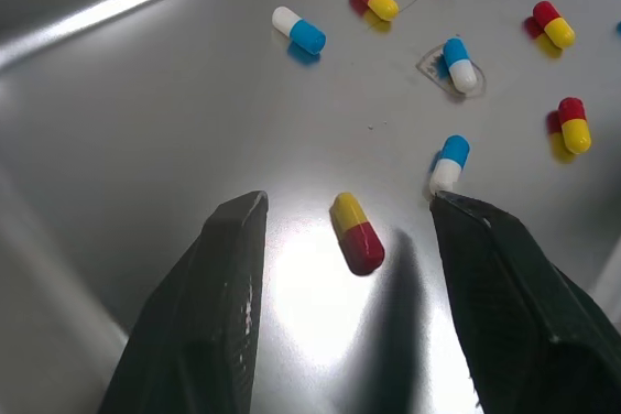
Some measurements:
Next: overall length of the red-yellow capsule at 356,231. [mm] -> Best guess, 21 mm.
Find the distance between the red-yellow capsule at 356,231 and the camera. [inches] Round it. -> About 4 in.
